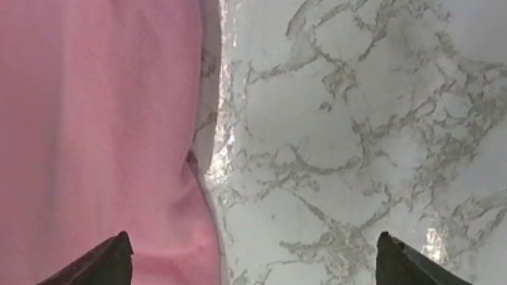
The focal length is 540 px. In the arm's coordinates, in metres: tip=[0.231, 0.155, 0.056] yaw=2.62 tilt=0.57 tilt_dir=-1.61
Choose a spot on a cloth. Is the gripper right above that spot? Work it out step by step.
Cloth: at (14, 17)
Spot straight below the gripper: (289, 189)
Error right in the image ≈ -0.102 m
Error up in the image ≈ 0.059 m
Image right, in the arm's axes = (cos(yaw), sin(yaw)) = (cos(2.62), sin(2.62)) = (-0.867, 0.498)
Image up, in the arm's axes = (-sin(yaw), cos(yaw)) = (-0.498, -0.867)
Move = error right × image right + error up × image up = -0.102 × (-0.867, 0.498) + 0.059 × (-0.498, -0.867) = (0.059, -0.102) m
Goal = tip + move = (0.231, 0.155) + (0.059, -0.102) = (0.290, 0.053) m
Distance to move = √(0.059² + (-0.102)²) = 0.118 m
Lined up (within 0.02 m)? 0.118 ≥ 0.02, so no
